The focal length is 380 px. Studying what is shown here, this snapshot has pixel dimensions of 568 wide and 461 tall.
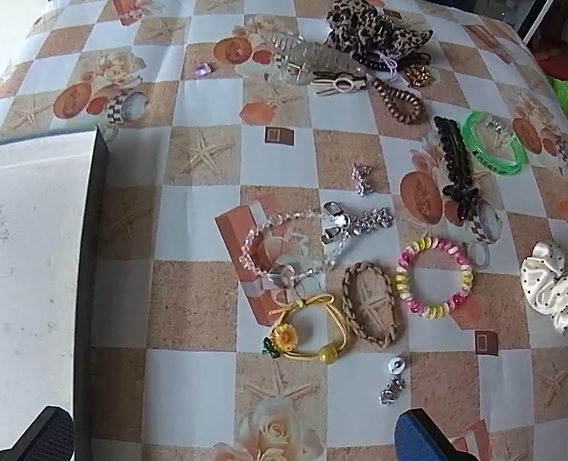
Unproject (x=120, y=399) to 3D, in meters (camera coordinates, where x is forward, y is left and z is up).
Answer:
(0.224, 0.111, -0.113)

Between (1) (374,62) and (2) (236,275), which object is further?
(1) (374,62)

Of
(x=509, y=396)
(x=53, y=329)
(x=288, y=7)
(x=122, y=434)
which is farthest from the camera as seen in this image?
(x=288, y=7)

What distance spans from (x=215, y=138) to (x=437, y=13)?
0.42 meters

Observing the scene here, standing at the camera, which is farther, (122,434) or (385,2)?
(385,2)

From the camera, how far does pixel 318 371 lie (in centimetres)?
25.0

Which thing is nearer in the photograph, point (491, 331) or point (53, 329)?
point (53, 329)

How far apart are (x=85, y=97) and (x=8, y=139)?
9.8 centimetres

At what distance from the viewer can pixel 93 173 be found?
267mm

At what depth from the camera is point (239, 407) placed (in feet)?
0.77

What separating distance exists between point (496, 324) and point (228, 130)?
28.5 centimetres

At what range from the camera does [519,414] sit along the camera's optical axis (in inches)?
9.86

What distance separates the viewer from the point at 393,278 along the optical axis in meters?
0.29

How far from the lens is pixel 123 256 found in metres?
0.27

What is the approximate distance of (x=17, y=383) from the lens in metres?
0.21

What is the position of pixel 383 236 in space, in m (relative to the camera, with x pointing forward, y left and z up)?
(0.303, -0.081, -0.003)

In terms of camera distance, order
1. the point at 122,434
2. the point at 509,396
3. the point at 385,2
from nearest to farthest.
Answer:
the point at 122,434, the point at 509,396, the point at 385,2

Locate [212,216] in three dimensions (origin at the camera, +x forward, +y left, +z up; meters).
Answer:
(0.293, 0.055, 0.011)

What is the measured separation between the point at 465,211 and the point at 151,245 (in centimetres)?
26.4

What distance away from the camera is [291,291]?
10.79 inches

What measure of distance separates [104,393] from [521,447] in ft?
1.10

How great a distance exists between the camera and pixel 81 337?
0.22 m

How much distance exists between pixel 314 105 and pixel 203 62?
4.98 inches
